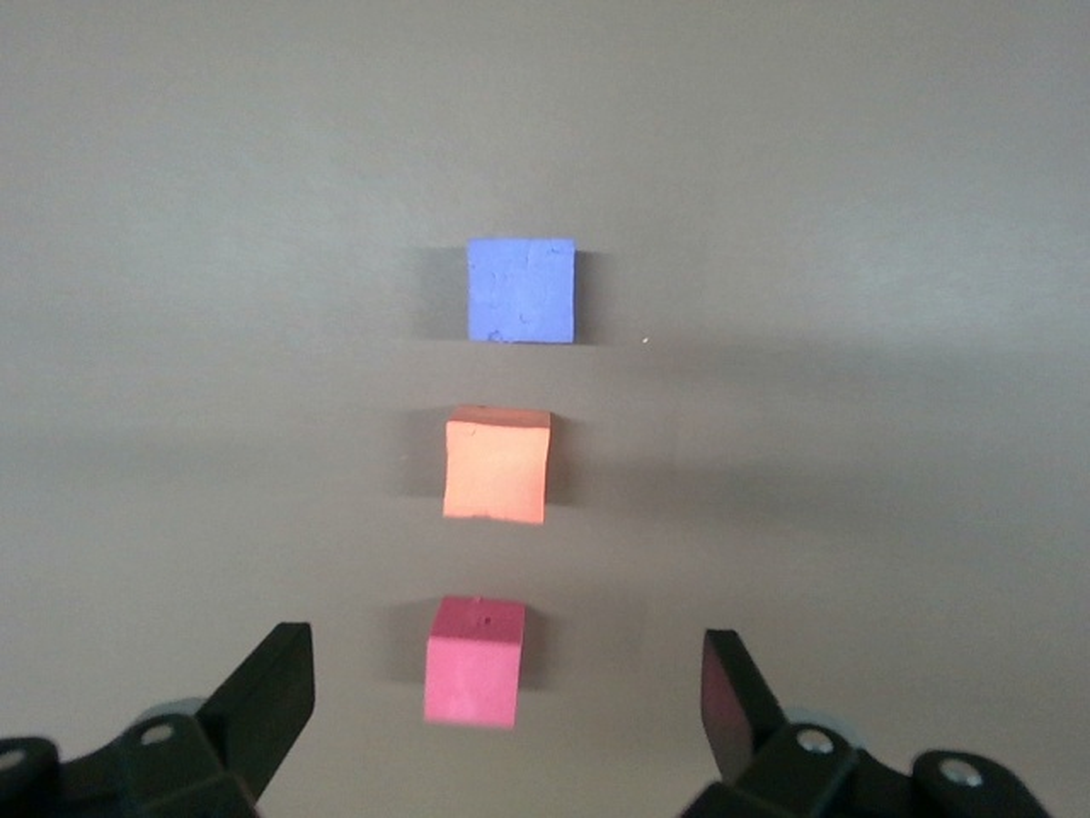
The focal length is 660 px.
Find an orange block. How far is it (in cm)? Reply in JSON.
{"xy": [498, 447], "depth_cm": 39.8}
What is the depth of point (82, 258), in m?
0.436
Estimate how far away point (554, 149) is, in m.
0.423
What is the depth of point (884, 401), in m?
0.452
